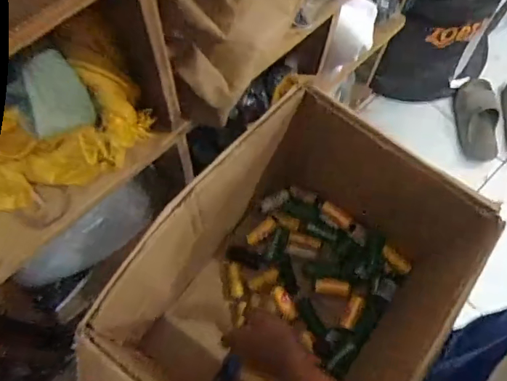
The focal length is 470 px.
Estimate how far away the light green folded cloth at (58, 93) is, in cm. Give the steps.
Edge pixels: (45, 49), (67, 130)
Real size ≈ 8.9 cm
Size in pixels = sqrt((67 - 45)^2 + (130 - 49)^2) = 84 px
Distance = focal length * real size / size in pixels = 470 * 8.9 / 84 = 49.8 cm
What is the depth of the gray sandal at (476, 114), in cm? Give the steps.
Edge pixels: (470, 79), (485, 161)
Real size ≈ 24.7 cm
Size in pixels = sqrt((485 - 470)^2 + (161 - 79)^2) = 83 px
Distance = focal length * real size / size in pixels = 470 * 24.7 / 83 = 139.9 cm
